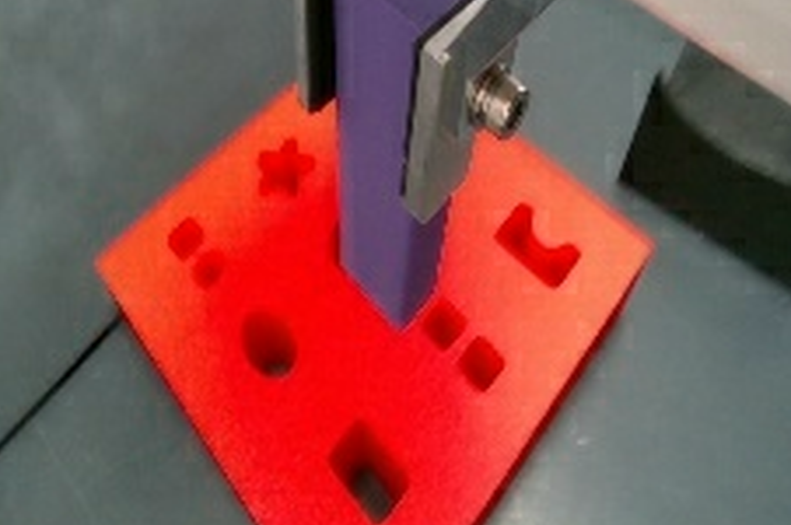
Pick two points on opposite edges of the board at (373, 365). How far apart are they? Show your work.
Actual size ≈ 23.6 cm
Edge pixels: (151, 213), (517, 464)
Size in pixels = √((517 - 151)² + (464 - 213)²) = 444 px
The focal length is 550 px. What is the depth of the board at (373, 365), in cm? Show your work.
Distance = focal length × actual size / size in pixels = 550 × 23.6 / 444 = 29.2 cm
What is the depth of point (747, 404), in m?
0.31
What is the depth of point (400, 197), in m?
0.15
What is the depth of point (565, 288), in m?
0.29
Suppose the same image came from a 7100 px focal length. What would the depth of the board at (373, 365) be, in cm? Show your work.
Distance = focal length × actual size / size in pixels = 7100 × 23.6 / 444 = 377.4 cm
